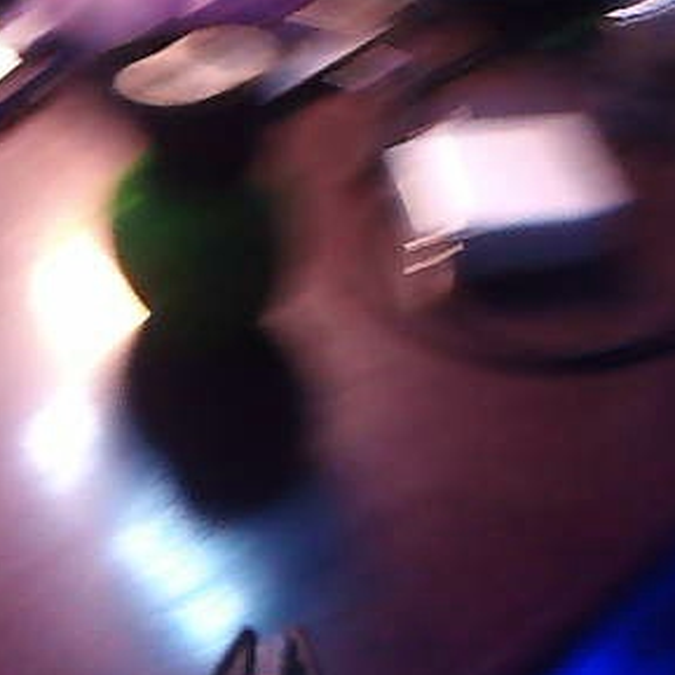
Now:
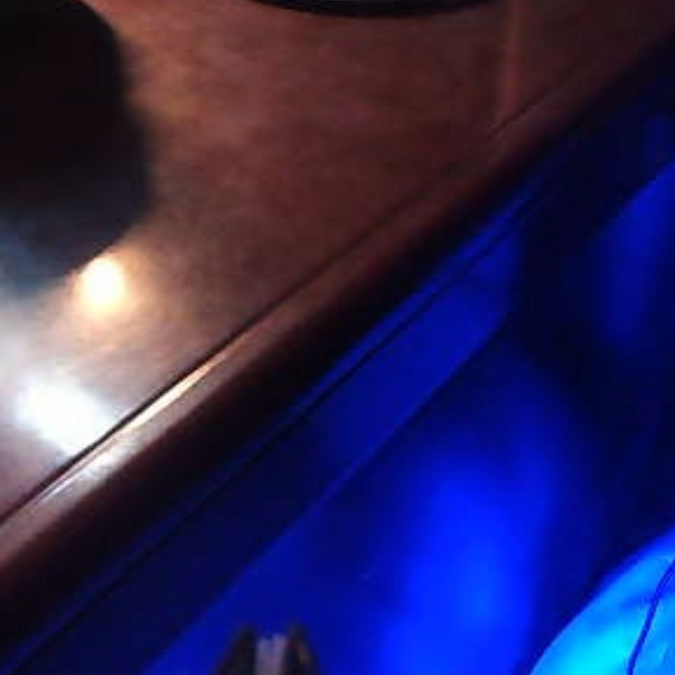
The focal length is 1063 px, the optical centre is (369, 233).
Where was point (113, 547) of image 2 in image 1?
out of view
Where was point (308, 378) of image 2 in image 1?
out of view
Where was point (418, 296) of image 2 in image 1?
out of view
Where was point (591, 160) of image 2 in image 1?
out of view
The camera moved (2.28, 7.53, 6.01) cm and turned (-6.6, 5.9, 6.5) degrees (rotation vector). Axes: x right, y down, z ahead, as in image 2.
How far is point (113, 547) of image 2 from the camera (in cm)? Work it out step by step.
Match in image 1: out of view, so can't triangulate
Depth by eye: about 21.5 cm
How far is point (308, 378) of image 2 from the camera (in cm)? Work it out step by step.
Match in image 1: out of view, so can't triangulate
Depth by eye: about 25.1 cm
